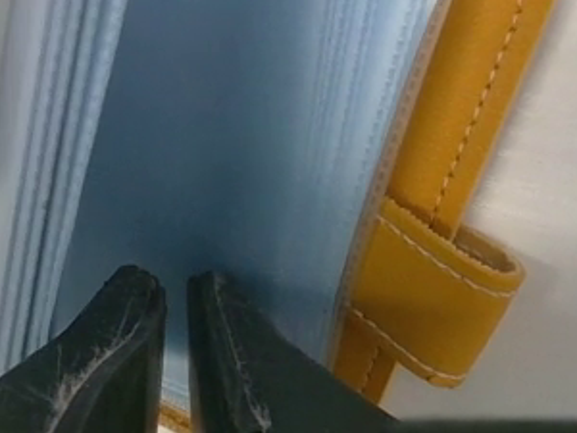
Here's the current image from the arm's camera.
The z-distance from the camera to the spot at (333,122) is 134 mm.
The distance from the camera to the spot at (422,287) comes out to 142 mm.
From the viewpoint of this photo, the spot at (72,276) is 150 mm away.
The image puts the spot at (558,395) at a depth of 143 mm.
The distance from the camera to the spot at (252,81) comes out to 133 mm.
